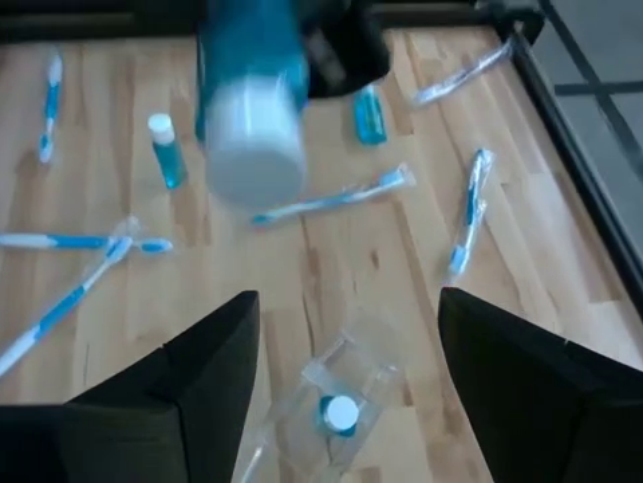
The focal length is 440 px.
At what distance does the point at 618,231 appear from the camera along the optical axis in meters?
0.51

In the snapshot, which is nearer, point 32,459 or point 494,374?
point 32,459

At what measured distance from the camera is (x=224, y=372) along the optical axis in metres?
0.07

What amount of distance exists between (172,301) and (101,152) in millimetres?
210

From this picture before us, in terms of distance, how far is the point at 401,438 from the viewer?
40.0 cm

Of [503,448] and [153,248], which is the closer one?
[503,448]

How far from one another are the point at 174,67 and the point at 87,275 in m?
0.31

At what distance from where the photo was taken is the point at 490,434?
3.28 inches

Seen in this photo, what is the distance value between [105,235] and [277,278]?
19.0cm

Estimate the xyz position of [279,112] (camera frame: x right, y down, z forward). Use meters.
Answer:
(-0.010, -0.030, 0.100)

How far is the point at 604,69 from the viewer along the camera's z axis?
1973 millimetres

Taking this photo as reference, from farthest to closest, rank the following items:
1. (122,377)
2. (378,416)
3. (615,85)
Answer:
(615,85)
(378,416)
(122,377)

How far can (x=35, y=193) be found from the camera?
1.558ft

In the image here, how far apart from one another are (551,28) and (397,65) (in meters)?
1.91

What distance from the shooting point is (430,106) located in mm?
589

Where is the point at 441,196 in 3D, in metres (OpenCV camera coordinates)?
(0.143, -0.054, 0.524)

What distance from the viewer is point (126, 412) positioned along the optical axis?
0.05 m
